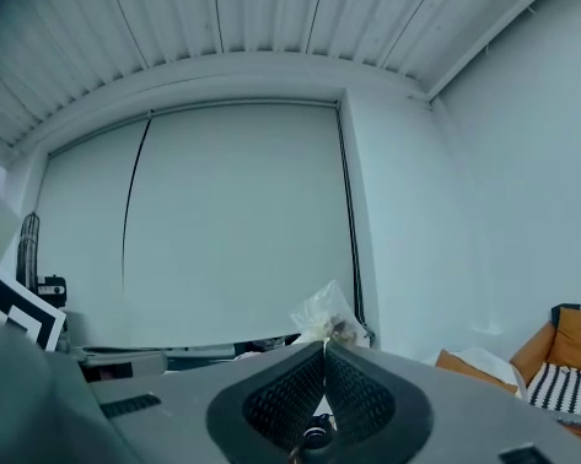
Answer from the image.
what depth is the surface at (347, 282) at
Tell me briefly.
Answer:
The surface at (347, 282) is at a depth of 1.139 m.
I want to know how far the surface at (475, 205) is from the camera. Answer in a sentence.
Answer:
The surface at (475, 205) has a depth from the camera of 0.931 m.
The surface at (396, 152) is how far from the camera? Answer in a sentence.
Answer:
The camera sees the surface at (396, 152) at a depth of 1.106 m.
Distance of the surface at (295, 214) from the lens? Answer in a sentence.
Answer:
The z-distance from the camera to the surface at (295, 214) is 1.197 m.
Kindly provide the distance between the surface at (347, 282) and the surface at (295, 214). Answer in a sentence.
Answer:
The vector from the surface at (347, 282) to the surface at (295, 214) has a length of 0.560 m.
